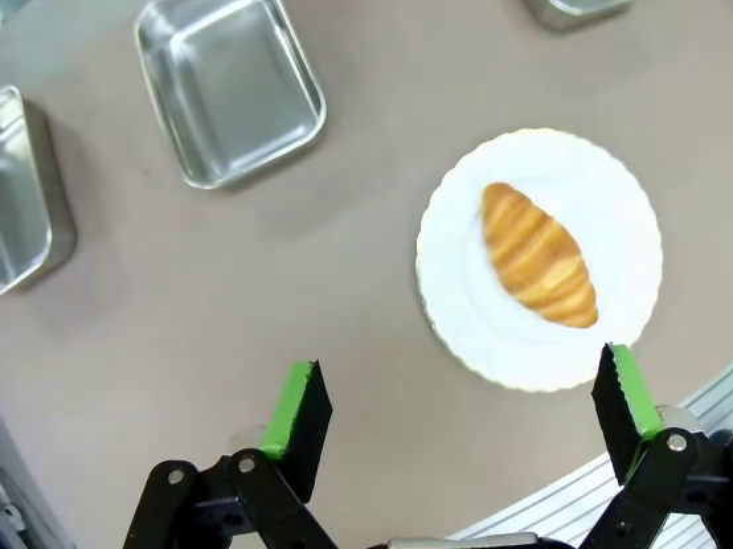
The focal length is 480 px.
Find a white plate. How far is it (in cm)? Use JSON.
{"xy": [521, 351], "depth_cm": 39.9}
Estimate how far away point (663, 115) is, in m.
0.427
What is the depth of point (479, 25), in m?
0.414
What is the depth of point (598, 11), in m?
0.382
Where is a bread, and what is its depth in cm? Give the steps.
Pixel: (536, 258)
Opposite edges: (506, 289), (565, 230)
Apparent size = sqrt((565 - 506)^2 + (289 - 230)^2) = 83 px
True size ≈ 6.7 cm
Depth = focal length * true size / apparent size = 480 * 6.7 / 83 = 38.7 cm
